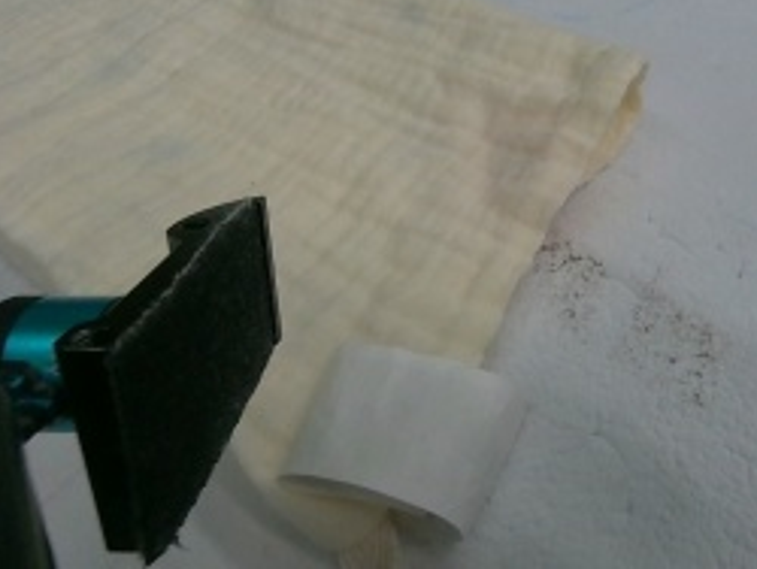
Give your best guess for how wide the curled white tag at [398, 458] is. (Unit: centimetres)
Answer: Maybe 3.8 centimeters.
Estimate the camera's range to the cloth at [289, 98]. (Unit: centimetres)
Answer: The cloth at [289, 98] sits about 19.5 centimeters away.
